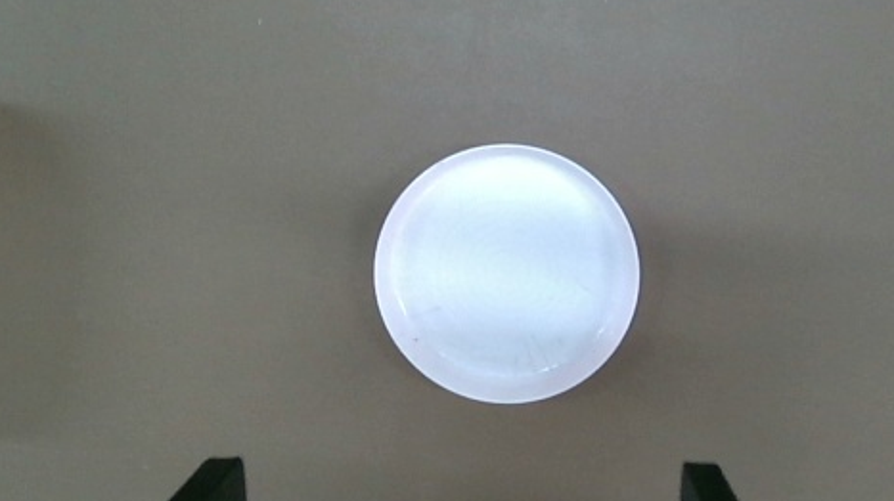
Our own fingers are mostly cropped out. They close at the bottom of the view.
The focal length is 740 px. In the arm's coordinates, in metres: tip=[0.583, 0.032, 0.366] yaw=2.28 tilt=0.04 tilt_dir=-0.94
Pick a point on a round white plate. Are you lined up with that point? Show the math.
Round white plate: pixel (508, 251)
Spot straight below the gripper: (521, 238)
Offset right in the image ≈ -0.011 m
Offset up in the image ≈ -0.009 m
Image right, in the arm's axes = (cos(yaw), sin(yaw)) = (cos(2.28), sin(2.28)) = (-0.651, 0.759)
Image up, in the arm's axes = (-sin(yaw), cos(yaw)) = (-0.759, -0.651)
Move = offset right × image right + offset up × image up = -0.011 × (-0.651, 0.759) + (-0.009) × (-0.759, -0.651) = (0.014, -0.002) m
New position = tip + move = (0.583, 0.032) + (0.014, -0.002) = (0.597, 0.030) m
Length of the move = √(0.014² + (-0.002)²) = 0.014 m
Lined up (within 0.02 m)? 0.014 < 0.02, so yes
